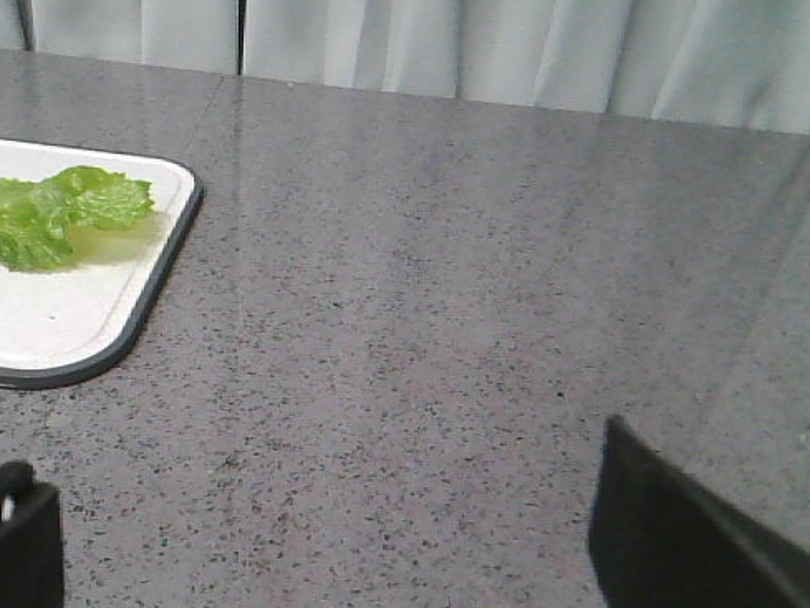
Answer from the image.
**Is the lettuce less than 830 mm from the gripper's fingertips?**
Yes

